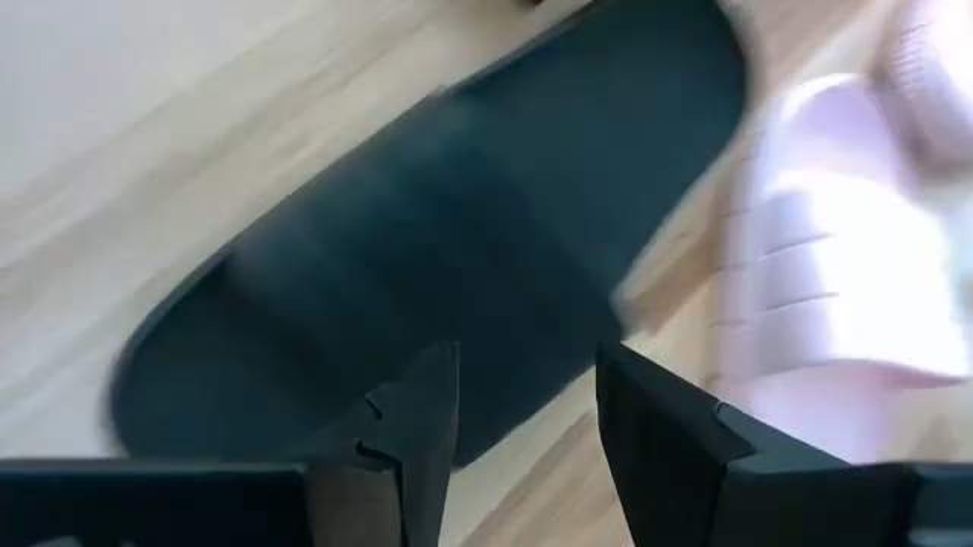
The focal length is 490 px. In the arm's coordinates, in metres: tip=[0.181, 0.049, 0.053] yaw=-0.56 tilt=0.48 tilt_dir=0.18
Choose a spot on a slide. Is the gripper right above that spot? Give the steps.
Slide: pixel (443, 245)
Going straight down, the gripper lands at: (451, 327)
Error right in the picture ≈ -0.002 m
Error up in the picture ≈ 0.028 m
Picture right, in the arm's axes = (cos(yaw), sin(yaw)) = (cos(-0.56), sin(-0.56)) = (0.847, -0.531)
Picture up, in the arm's axes = (-sin(yaw), cos(yaw)) = (0.531, 0.847)
Move = error right × picture right + error up × picture up = -0.002 × (0.847, -0.531) + 0.028 × (0.531, 0.847) = (0.013, 0.025) m
Goal = tip + move = (0.181, 0.049) + (0.013, 0.025) = (0.194, 0.074) m
Distance to move = √(0.013² + 0.025²) = 0.028 m
Lined up (within 0.02 m)? 0.028 ≥ 0.02, so no
